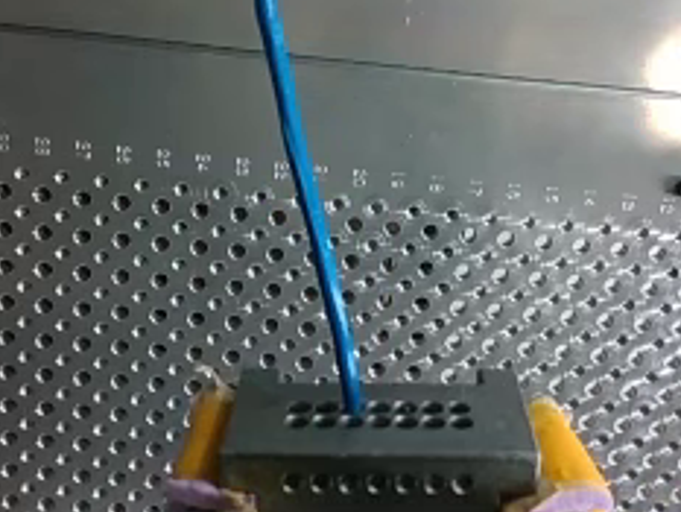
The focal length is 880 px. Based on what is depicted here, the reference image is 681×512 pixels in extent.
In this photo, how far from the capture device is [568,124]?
0.441 m

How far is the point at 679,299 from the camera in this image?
1.524 ft

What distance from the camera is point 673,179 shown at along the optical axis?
0.447 m

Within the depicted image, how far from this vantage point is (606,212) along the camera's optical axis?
45.3cm

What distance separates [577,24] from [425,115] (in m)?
0.084

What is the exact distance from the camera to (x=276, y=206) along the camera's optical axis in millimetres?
456

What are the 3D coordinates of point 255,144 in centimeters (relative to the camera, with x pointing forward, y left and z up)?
(44.8, 4.3, 5.6)

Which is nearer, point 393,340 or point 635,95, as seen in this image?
point 635,95

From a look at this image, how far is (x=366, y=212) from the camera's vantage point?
456mm

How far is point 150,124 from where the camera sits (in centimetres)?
44.7

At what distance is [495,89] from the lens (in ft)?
1.435

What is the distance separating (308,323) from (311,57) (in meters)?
0.139

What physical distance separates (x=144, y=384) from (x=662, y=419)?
0.944 ft

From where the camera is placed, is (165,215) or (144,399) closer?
(165,215)

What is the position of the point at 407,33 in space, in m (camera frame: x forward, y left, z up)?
(0.431, -0.033, 0.108)
